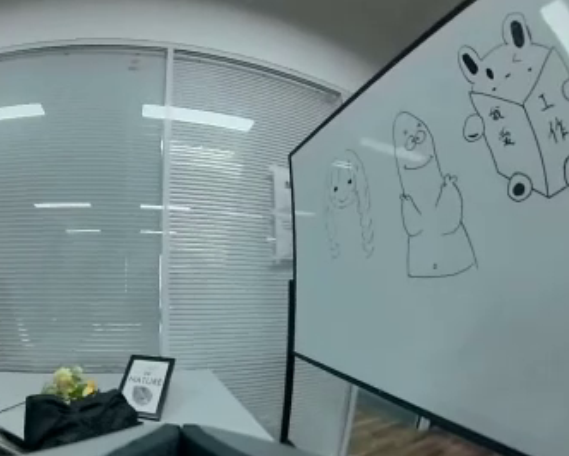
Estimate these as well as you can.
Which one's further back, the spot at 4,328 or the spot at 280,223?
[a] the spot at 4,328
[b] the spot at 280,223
b

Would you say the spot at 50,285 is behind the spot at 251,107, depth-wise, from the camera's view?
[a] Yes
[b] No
b

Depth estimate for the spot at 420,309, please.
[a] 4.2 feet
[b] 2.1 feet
b

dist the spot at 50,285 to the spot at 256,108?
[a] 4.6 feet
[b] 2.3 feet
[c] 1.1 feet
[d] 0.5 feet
a

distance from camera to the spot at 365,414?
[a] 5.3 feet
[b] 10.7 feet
a

